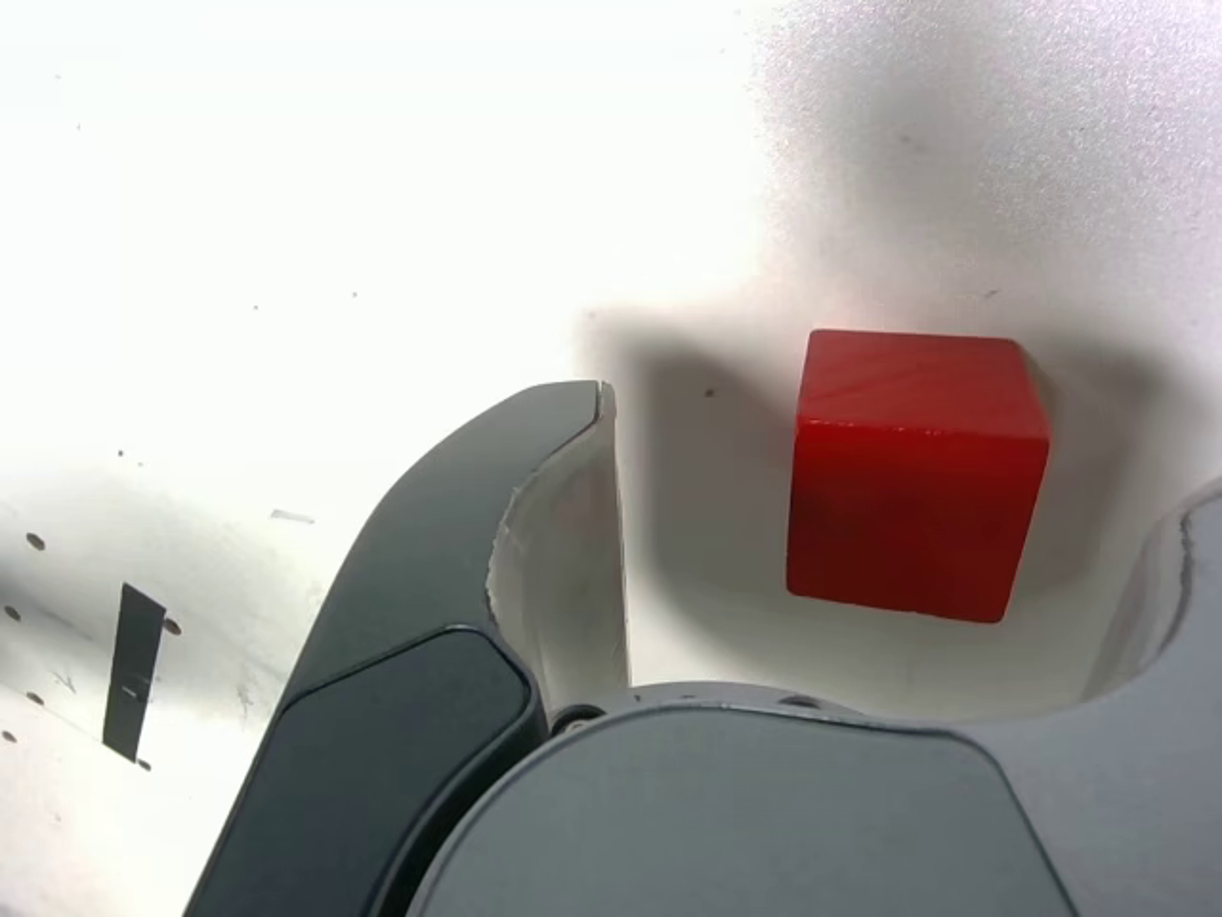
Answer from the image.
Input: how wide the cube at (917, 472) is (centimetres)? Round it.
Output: ~4 centimeters.
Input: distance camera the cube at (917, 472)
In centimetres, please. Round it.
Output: ~13 centimeters.
